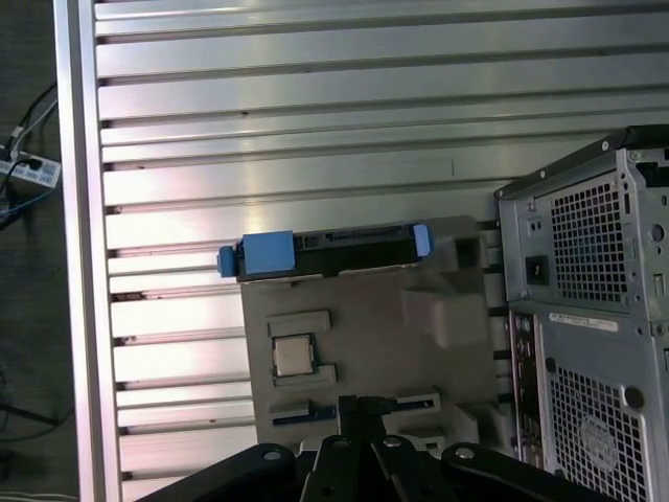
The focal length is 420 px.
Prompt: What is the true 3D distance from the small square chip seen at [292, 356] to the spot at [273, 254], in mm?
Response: Around 164 mm.

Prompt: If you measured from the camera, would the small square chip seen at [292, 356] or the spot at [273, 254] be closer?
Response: That would be the spot at [273, 254].

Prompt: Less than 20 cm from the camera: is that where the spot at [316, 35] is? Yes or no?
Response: no

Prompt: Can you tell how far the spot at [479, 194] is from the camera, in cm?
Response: I'd say 38.5 cm.

